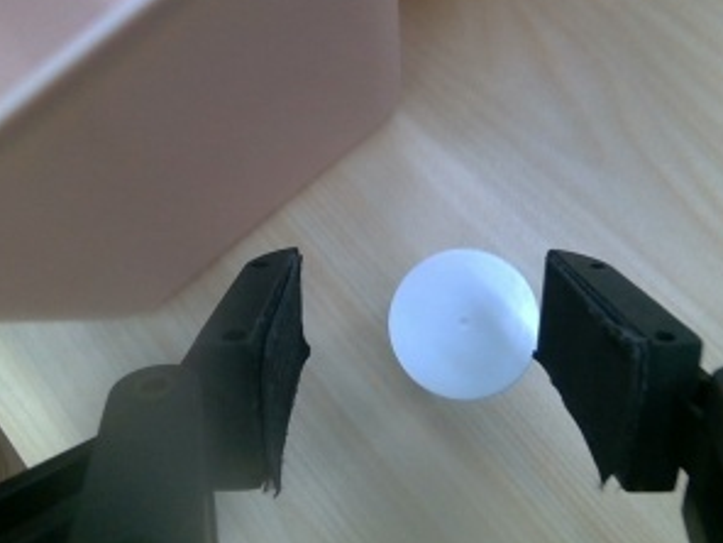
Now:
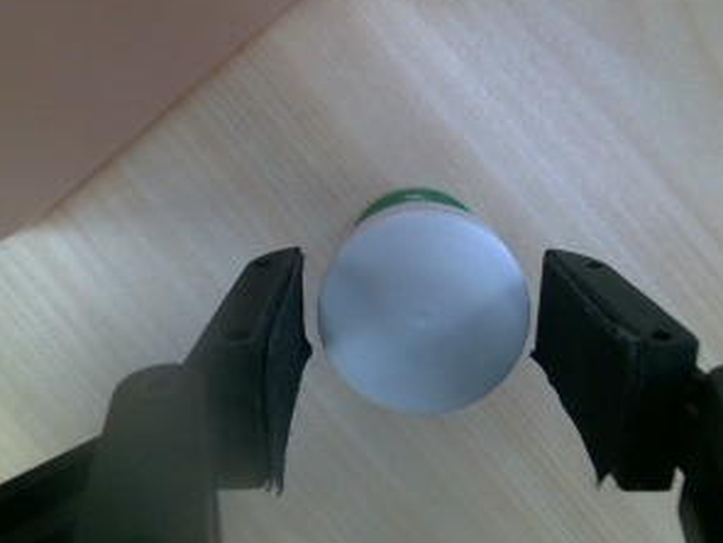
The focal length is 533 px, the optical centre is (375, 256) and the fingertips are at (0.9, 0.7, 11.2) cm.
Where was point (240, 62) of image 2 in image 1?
[317, 185]
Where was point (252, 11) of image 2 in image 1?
[323, 150]
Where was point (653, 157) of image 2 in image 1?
[625, 236]
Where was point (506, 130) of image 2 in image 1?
[513, 223]
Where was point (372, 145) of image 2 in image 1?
[413, 237]
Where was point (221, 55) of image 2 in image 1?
[302, 181]
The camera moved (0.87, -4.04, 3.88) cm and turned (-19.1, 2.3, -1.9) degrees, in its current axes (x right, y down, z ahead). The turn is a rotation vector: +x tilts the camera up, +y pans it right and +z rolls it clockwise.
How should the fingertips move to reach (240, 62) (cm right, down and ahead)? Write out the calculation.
In image 1: (317, 185)
Lens distortion: small
With the camera's turn undone = (317, 185) rotated by (19.1, -2.3, 1.9) degrees = (293, -16)
Parallax in y = -16 - 62 = -78 px
Pixels from centre = -16 - 256 = -272 px
Depth = (focal length × move down - pixels from centre × move ahead) / parallax = (533 × (-4.04) - (-272) × 3.88) / (-78) = (-2153.32 - (-1055.36)) / (-78) = -1097.96 / (-78) = 14.1 cm
Right of the camera = (x - centre x) × depth / focal length = (240 - 375) × 14.1 / 533 = -3.6 cm
Down from the camera = (y - centre y) × depth / focal length = (62 - 256) × 14.1 / 533 = -5.1 cm
From the fingertips = (right, down, depth) - fingertips = (-3.6, -5.1, 14.1) - (0.9, 0.7, 11.2) = (-4.5, -5.8, 2.9) cm
Is that point where the fingertips would close? no
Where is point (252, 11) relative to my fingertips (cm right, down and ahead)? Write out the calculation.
In image 1: (323, 150)
Lens distortion: small
With the camera's turn undone = (323, 150) rotated by (19.1, -2.3, 1.9) degrees = (300, -60)
Parallax in y = -60 - 11 = -71 px
Pixels from centre = -60 - 256 = -316 px
Depth = (focal length × move down - pixels from centre × move ahead) / parallax = (533 × (-4.04) - (-316) × 3.88) / (-71) = (-2153.32 - (-1226.08)) / (-71) = -927.24 / (-71) = 13.1 cm
Right of the camera = (x - centre x) × depth / focal length = (252 - 375) × 13.1 / 533 = -3.0 cm
Down from the camera = (y - centre y) × depth / focal length = (11 - 256) × 13.1 / 533 = -6.0 cm
From the fingertips = (right, down, depth) - fingertips = (-3.0, -6.0, 13.1) - (0.9, 0.7, 11.2) = (-3.9, -6.7, 1.9) cm
Is that point where the fingertips would close? no
